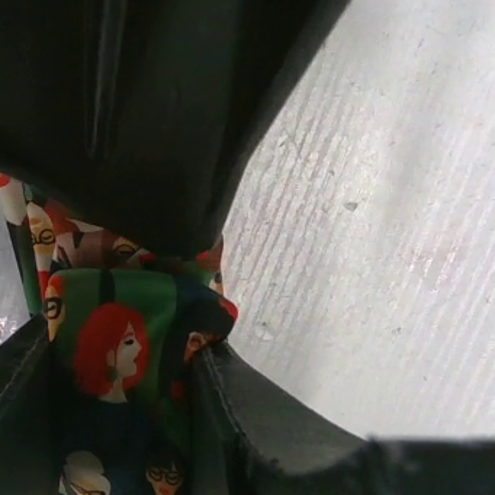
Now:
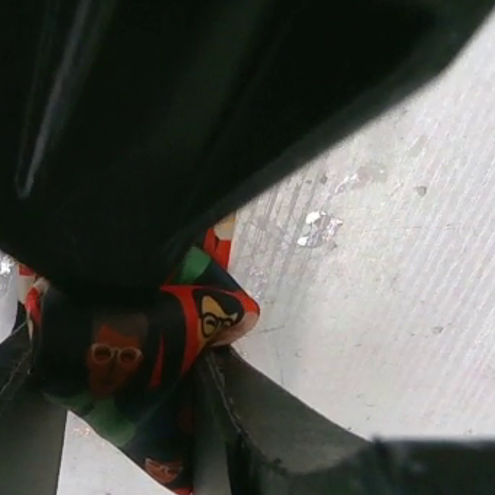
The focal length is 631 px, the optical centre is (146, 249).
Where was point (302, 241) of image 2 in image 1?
hidden
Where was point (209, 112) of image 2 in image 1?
moved
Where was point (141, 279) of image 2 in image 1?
moved
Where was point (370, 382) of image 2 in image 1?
[283, 268]
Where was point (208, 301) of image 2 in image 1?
moved
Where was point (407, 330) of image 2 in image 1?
[318, 206]
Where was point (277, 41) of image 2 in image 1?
moved
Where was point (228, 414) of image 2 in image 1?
on the gripper
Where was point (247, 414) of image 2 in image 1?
on the gripper
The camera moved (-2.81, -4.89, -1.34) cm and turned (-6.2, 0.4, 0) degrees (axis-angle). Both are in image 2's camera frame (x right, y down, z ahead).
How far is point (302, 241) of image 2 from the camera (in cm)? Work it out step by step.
In image 1: hidden, so can't triangulate
Estimated depth ≈ 15.7 cm
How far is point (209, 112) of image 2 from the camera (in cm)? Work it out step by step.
In image 1: it moved, so can't triangulate
Estimated depth ≈ 6.8 cm
